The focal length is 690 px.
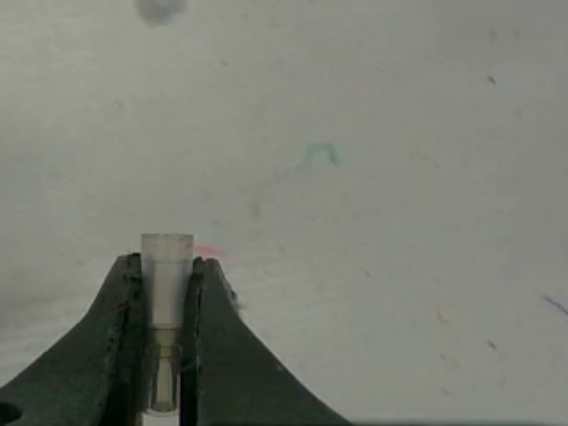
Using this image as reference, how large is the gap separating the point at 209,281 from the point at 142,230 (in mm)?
118

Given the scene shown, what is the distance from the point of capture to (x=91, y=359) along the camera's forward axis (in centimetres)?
9.3

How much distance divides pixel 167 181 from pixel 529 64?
0.616 ft

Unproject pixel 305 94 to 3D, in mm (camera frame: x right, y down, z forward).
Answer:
(8, -47, 274)

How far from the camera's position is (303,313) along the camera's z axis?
27.8cm

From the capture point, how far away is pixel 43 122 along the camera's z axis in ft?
0.740

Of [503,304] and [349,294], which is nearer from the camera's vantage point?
[349,294]

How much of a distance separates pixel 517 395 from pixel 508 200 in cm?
9.0

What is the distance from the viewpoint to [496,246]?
0.325m

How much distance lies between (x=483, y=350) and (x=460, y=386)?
0.77 inches

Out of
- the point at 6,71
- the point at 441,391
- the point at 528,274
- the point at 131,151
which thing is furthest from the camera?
the point at 528,274

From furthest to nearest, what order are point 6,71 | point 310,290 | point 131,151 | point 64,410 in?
point 310,290 → point 131,151 → point 6,71 → point 64,410

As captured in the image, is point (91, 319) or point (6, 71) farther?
point (6, 71)

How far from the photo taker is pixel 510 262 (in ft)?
1.083

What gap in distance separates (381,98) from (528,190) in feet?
0.303

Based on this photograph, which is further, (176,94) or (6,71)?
(176,94)

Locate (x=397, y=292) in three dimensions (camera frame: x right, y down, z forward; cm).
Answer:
(4.7, 3.3, 30.0)

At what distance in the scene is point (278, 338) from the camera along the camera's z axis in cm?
27.3

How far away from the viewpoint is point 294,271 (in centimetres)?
27.5

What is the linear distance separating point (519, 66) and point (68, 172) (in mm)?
215

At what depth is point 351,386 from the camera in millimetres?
291

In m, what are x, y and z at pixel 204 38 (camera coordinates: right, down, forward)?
(-0.030, -0.065, 0.252)

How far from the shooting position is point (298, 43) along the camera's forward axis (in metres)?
0.271
